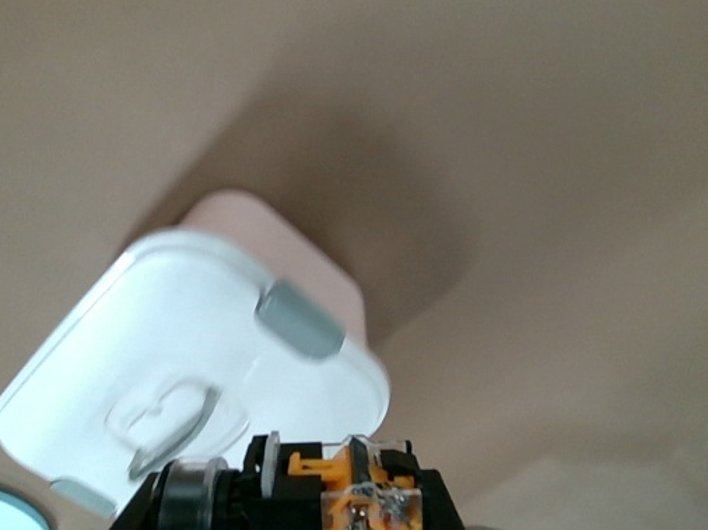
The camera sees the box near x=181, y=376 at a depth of 40.6 centimeters.
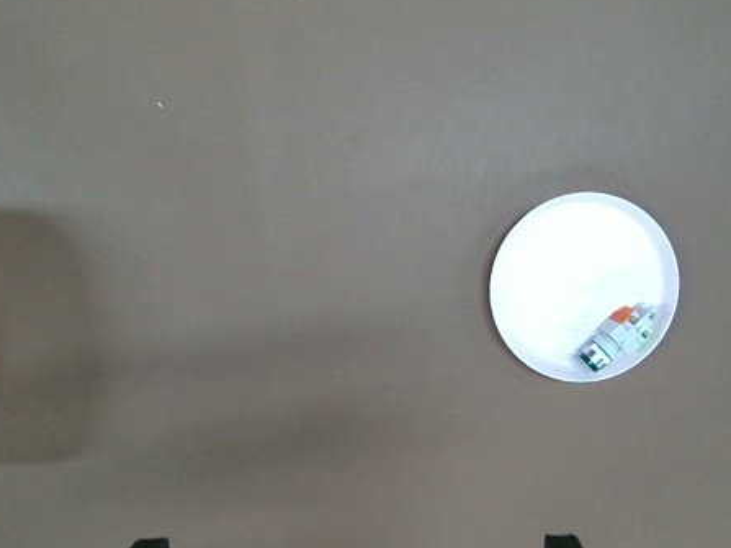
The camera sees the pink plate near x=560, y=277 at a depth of 61.6 centimeters.
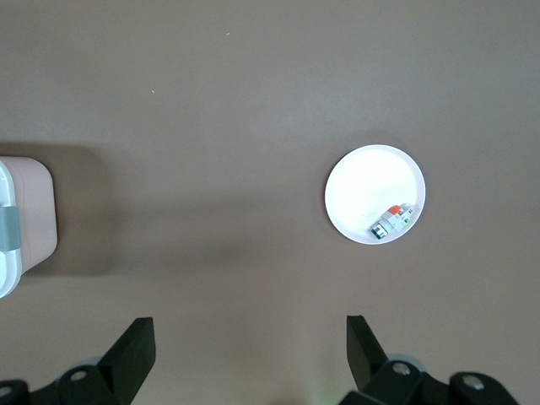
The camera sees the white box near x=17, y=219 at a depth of 47.4 centimeters.
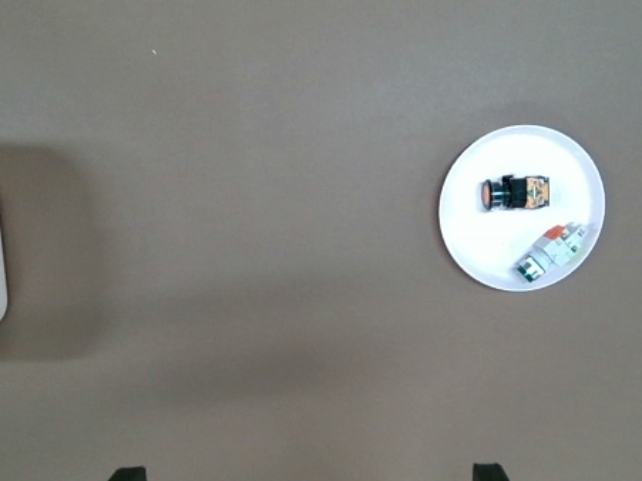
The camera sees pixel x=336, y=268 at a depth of 64.4 centimeters.
